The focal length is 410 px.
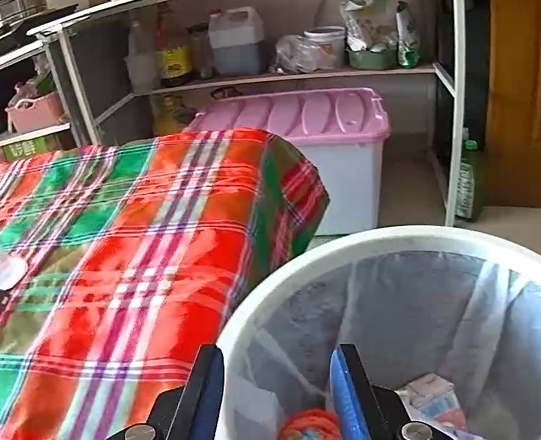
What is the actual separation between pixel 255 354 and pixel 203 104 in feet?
4.143

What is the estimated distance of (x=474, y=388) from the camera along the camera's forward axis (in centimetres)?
28.6

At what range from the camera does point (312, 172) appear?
0.522 meters

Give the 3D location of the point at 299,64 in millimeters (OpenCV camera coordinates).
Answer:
(82, -455, 1120)

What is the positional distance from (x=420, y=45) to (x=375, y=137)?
45.8 cm

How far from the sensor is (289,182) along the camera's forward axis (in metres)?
0.496

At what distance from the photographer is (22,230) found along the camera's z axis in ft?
1.238

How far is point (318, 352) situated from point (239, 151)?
0.762 feet

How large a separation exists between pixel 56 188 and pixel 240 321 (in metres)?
0.338

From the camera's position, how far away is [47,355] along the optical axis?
0.740 ft

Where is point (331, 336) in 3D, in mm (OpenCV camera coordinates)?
(46, 87, 293)

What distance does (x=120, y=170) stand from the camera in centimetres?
44.8

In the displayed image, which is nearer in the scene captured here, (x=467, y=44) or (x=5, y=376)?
(x=5, y=376)

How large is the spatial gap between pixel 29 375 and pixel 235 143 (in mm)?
319

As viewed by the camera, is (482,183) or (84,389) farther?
(482,183)

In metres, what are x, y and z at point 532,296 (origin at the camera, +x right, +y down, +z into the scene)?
(0.181, 0.049, 0.235)

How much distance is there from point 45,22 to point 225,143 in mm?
1023

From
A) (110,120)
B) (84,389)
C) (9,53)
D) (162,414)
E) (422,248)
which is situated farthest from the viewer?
(110,120)

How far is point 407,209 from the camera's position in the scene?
116.2 cm

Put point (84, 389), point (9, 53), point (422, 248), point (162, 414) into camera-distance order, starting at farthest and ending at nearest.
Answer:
point (9, 53), point (422, 248), point (84, 389), point (162, 414)

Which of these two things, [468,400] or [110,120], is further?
[110,120]

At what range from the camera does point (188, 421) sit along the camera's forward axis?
8.0 cm

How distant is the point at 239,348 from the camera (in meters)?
0.217
